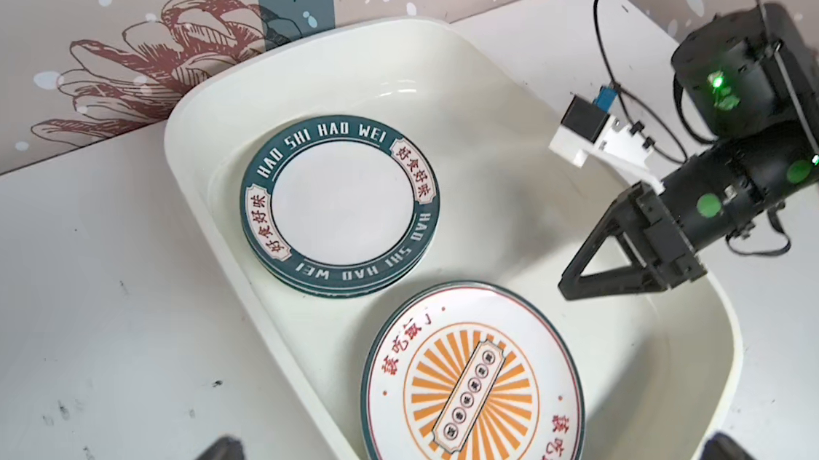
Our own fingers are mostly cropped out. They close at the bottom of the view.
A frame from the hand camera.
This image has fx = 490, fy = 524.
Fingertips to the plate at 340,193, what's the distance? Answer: 40.1 centimetres.
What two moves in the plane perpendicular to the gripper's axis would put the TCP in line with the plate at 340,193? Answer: 12.6 centimetres left and 14.0 centimetres down.
